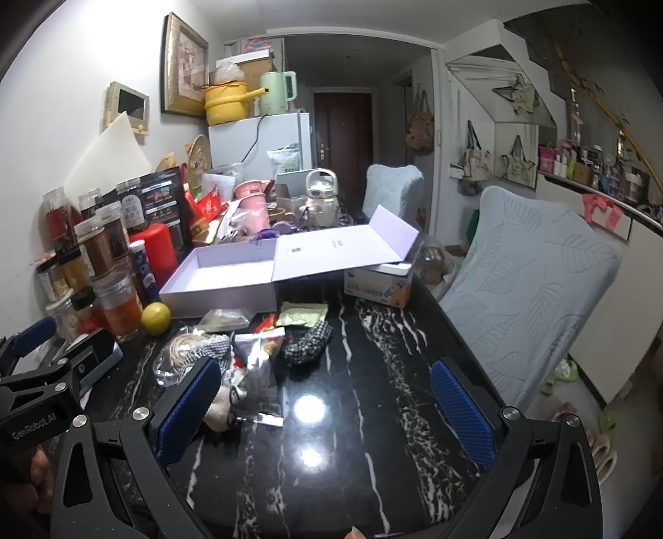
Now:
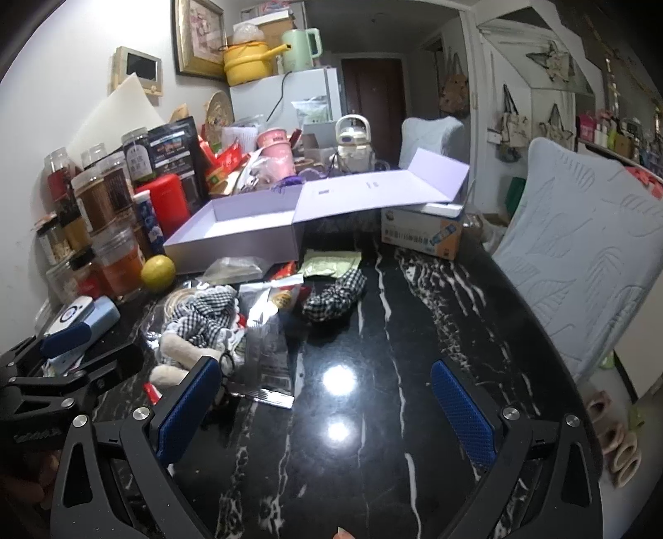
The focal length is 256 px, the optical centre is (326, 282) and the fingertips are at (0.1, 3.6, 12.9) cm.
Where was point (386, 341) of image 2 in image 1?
[348, 376]
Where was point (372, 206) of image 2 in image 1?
[336, 268]
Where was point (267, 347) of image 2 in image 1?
[263, 383]
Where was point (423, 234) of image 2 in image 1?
[378, 288]
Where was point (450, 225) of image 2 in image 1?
[400, 281]
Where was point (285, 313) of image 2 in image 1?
[273, 358]
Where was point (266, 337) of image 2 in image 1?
[262, 376]
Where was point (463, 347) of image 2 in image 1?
[406, 378]
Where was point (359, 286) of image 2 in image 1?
[327, 334]
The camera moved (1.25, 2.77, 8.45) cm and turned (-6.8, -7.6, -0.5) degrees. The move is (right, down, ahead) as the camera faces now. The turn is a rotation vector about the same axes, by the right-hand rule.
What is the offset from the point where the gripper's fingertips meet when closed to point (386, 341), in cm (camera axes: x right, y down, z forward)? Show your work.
Match in image 1: (348, 376)
Lens distortion: small
With the camera's turn undone = (348, 376) rotated by (6.8, 7.6, 0.5) degrees = (381, 345)
Disparity in x = 381 - 386 = -5 px, too small to triangulate
Depth by eye ≈ 23.4 cm
Right of the camera ≈ 5.7 cm
Down from the camera ≈ 5.6 cm
Offset = (right, down, depth) - fingertips = (5.7, 5.6, 23.4) - (0.1, 3.6, 12.9) = (5.6, 2.0, 10.5) cm
Between the fingers? no
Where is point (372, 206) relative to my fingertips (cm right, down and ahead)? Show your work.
Match in image 1: (336, 268)
Lens distortion: too large to triangulate
Depth by eye ≈ 32.7 cm
Right of the camera ≈ 6.2 cm
Down from the camera ≈ -10.2 cm
Offset = (right, down, depth) - fingertips = (6.2, -10.2, 32.7) - (0.1, 3.6, 12.9) = (6.1, -13.8, 19.8) cm
Between the fingers? no
